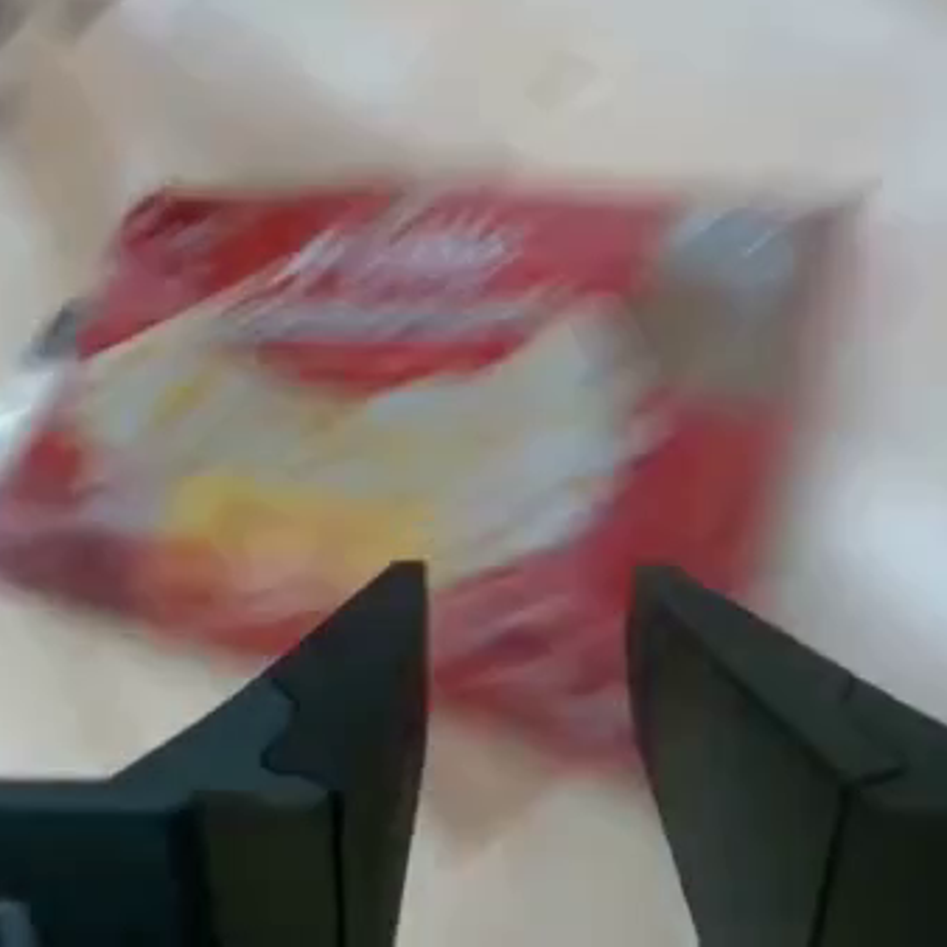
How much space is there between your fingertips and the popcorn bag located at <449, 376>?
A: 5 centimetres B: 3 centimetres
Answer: A
